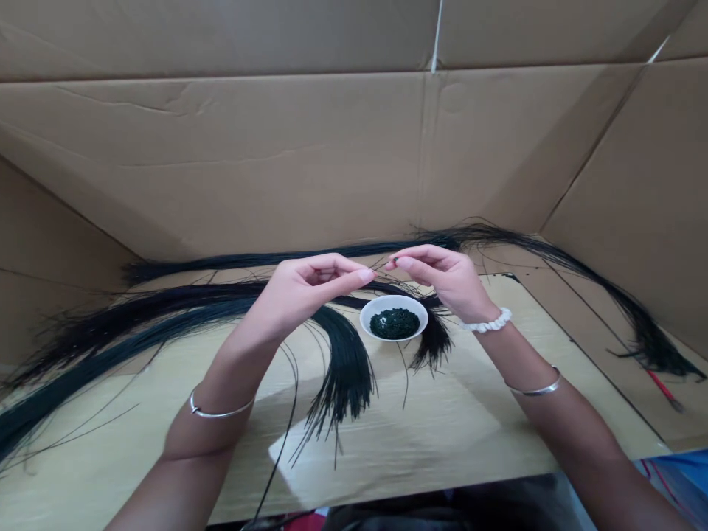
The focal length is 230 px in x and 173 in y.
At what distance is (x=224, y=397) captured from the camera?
9.18 inches

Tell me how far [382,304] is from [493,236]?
1.390 feet

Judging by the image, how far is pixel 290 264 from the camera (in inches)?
8.21

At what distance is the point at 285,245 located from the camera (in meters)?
0.656

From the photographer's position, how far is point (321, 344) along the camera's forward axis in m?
0.419

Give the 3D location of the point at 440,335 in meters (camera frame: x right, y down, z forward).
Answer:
(0.155, 0.166, 0.393)

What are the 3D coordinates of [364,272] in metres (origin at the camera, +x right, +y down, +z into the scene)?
(0.011, 0.008, 0.208)

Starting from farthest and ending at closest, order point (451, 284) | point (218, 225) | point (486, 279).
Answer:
point (218, 225) > point (486, 279) > point (451, 284)

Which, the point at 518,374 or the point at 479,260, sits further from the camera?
the point at 479,260

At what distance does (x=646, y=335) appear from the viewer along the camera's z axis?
0.322 metres

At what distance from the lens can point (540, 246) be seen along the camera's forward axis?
0.557 metres

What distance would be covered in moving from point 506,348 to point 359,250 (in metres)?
0.489

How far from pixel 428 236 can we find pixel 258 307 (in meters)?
0.516

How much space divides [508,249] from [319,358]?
56.2 cm

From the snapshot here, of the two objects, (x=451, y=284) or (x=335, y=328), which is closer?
(x=451, y=284)

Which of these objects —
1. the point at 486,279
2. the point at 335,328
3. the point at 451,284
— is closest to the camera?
the point at 451,284

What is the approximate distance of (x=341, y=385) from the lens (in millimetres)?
356

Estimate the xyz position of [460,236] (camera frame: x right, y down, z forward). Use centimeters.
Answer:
(28.4, -10.4, 58.0)

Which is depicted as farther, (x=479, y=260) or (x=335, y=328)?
(x=479, y=260)

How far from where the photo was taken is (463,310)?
8.79 inches

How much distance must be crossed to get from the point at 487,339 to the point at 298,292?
0.691 feet

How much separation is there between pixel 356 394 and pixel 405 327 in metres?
0.151

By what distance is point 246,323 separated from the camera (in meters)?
0.199
